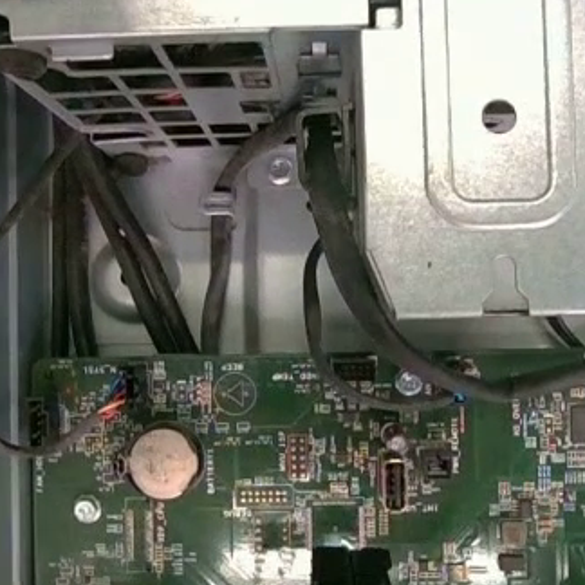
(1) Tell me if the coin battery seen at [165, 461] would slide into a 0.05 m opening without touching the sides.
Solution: Yes
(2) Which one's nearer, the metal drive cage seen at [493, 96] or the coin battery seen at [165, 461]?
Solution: metal drive cage
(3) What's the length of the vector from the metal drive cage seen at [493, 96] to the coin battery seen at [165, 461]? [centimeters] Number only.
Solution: 13.3
